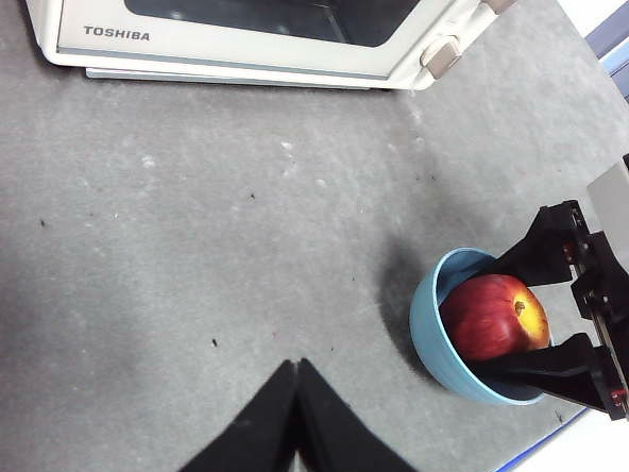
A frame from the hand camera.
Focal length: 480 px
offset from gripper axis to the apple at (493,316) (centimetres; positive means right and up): (14, -9)
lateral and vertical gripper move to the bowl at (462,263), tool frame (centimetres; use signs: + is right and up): (13, -7)
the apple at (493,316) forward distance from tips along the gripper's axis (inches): 8
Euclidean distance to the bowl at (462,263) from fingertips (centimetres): 30
